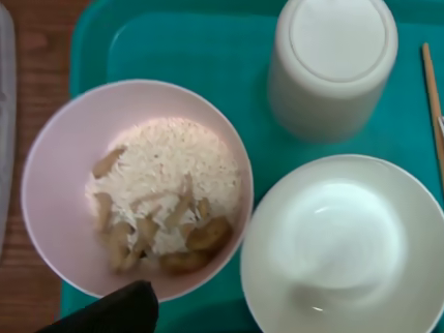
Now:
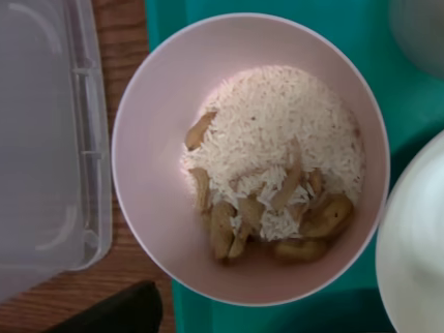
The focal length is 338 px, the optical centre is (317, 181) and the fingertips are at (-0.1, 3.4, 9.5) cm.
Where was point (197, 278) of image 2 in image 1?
[93, 286]
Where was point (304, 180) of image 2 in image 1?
[193, 206]
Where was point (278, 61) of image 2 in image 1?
[180, 116]
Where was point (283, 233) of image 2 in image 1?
[172, 248]
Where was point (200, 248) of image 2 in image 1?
[97, 262]
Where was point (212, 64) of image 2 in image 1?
[125, 114]
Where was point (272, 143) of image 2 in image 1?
[170, 176]
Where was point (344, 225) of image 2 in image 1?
[223, 242]
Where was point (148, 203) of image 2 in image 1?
[52, 220]
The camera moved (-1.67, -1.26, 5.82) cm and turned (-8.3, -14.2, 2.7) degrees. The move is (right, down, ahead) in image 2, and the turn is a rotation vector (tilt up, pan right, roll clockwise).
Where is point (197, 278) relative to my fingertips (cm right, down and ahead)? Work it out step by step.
In image 1: (93, 286)
Lens distortion: small
Without the rotation = (93, 286) rotated by (8.3, 14.2, -2.7) degrees = (207, 232)
Parallax in y = 232 - 278 = -46 px
Pixels from centre = 232 - 181 = 51 px
Depth = (focal length × move down - pixels from centre × move ahead) / parallax = (338 × (-1.26) - 51 × 5.82) / (-46) = (-425.88 - 296.82) / (-46) = -722.7 / (-46) = 15.7 cm
Right of the camera ≈ -5.7 cm
Down from the camera ≈ 4.6 cm
From the fingertips = (right, down, depth) - fingertips = (-5.7, 4.6, 15.7) - (-0.1, 3.4, 9.5) = (-5.6, 1.2, 6.2) cm
Would closing now pinch that exact spot? no
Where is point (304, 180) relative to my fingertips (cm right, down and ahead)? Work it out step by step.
In image 1: (193, 206)
Lens distortion: small
Without the rotation = (193, 206) rotated by (8.3, 14.2, -2.7) degrees = (282, 160)
Parallax in x = 282 - 304 = -22 px
Pixels from centre = 282 - 317 = -35 px
Depth = (focal length × move right - pixels from centre × move ahead) / parallax = (338 × (-1.67) - (-35) × 5.82) / (-22) = (-564.46 - (-203.7)) / (-22) = -360.76 / (-22) = 16.4 cm
Right of the camera = (x - centre x) × depth / focal length = (304 - 317) × 16.4 / 338 = -0.6 cm
Down from the camera = (y - centre y) × depth / focal length = (180 - 181) × 16.4 / 338 = 0.0 cm
From the fingertips = (right, down, depth) - fingertips = (-0.6, 0.0, 16.4) - (-0.1, 3.4, 9.5) = (-0.5, -3.4, 6.9) cm
Would closing now pinch that exact spot? no
